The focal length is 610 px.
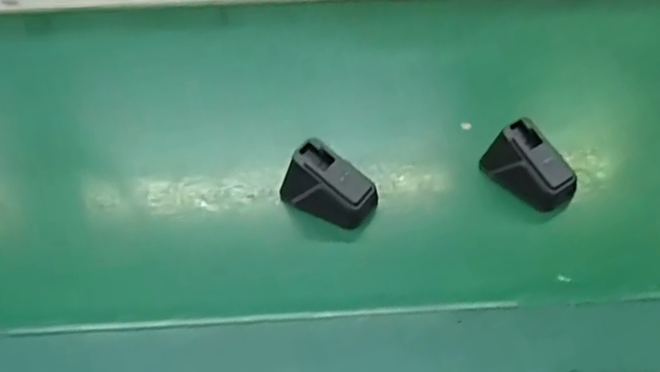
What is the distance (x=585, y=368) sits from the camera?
370 millimetres

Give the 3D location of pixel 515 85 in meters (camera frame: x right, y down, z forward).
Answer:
(0.405, -0.220, 1.327)

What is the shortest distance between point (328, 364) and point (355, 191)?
12.6 centimetres

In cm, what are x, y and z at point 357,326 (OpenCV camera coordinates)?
(1.8, 8.9, 38.5)

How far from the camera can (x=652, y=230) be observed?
4.506 feet

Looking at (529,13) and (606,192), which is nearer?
(529,13)

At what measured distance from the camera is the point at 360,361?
378 mm

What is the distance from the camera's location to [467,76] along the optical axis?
1.350m

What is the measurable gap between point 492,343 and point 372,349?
0.073 m

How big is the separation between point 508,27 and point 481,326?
1005mm

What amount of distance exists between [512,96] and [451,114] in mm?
139

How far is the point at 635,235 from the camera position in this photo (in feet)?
4.619

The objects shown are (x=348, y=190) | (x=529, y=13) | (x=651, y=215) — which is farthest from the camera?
(x=651, y=215)

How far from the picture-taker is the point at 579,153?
1366mm

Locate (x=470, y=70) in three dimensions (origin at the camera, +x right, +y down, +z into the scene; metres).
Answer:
(0.311, -0.255, 1.344)

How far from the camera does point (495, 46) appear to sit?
1.283 meters

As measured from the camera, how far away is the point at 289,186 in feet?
1.496

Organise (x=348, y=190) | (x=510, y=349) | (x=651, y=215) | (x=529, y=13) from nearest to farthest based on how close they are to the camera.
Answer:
(x=510, y=349), (x=348, y=190), (x=529, y=13), (x=651, y=215)

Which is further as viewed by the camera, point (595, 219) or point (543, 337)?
point (595, 219)

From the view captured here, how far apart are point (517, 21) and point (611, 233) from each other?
0.568 metres

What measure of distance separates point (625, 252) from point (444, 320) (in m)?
1.230

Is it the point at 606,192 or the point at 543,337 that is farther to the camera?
the point at 606,192

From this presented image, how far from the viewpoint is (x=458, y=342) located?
1.239ft
